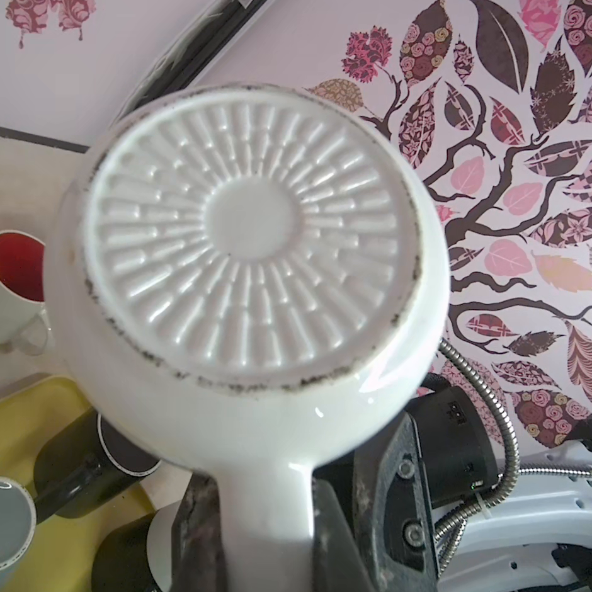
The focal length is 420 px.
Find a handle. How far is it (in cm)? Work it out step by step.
Location: (267, 512)
Endpoints: (227, 570), (311, 565)
Size in pixels = √((311 - 227)² + (570 - 565)²) = 84 px
Actual size ≈ 1.4 cm
Depth = focal length × actual size / size in pixels = 420 × 1.4 / 84 = 7.0 cm
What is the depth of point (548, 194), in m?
0.651
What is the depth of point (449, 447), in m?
0.241
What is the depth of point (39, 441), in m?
0.423
